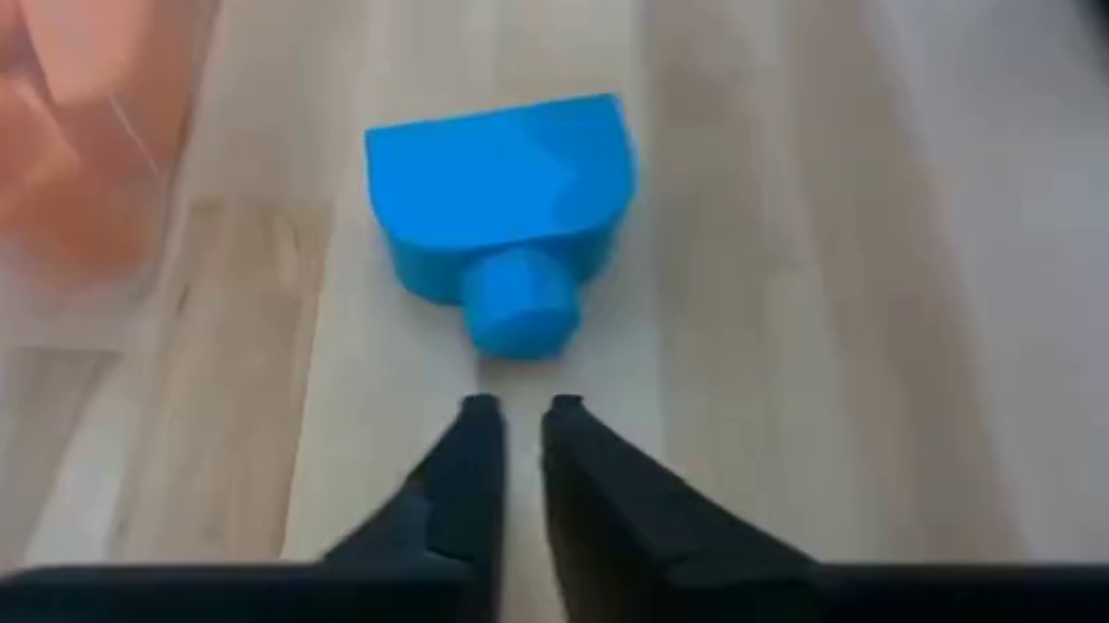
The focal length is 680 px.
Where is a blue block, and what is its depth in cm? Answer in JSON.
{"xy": [501, 185], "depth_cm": 15.9}
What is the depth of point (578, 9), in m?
0.219
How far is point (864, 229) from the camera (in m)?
0.183
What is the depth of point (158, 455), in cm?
16.9
